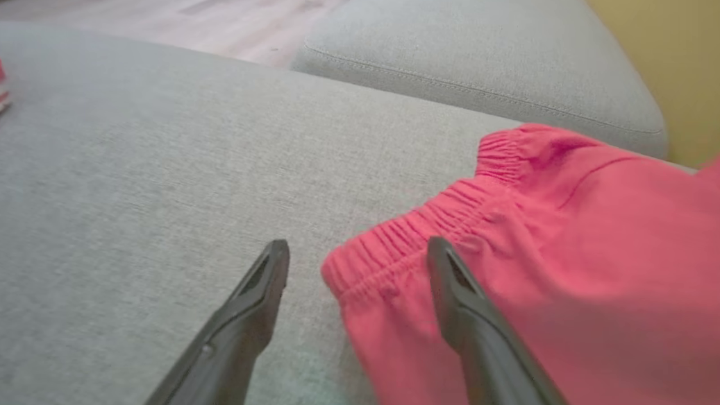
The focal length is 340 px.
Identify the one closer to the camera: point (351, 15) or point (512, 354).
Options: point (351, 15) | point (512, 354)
point (512, 354)
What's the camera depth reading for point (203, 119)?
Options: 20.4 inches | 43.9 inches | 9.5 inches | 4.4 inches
9.5 inches
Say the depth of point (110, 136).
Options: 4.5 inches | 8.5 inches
8.5 inches
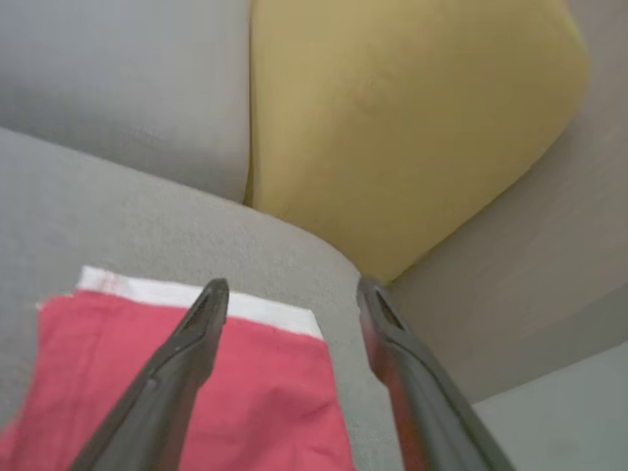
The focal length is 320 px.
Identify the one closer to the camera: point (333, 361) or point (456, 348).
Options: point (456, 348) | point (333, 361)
point (333, 361)
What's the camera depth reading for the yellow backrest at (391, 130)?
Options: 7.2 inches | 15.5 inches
15.5 inches
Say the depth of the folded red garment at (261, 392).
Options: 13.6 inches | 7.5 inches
7.5 inches
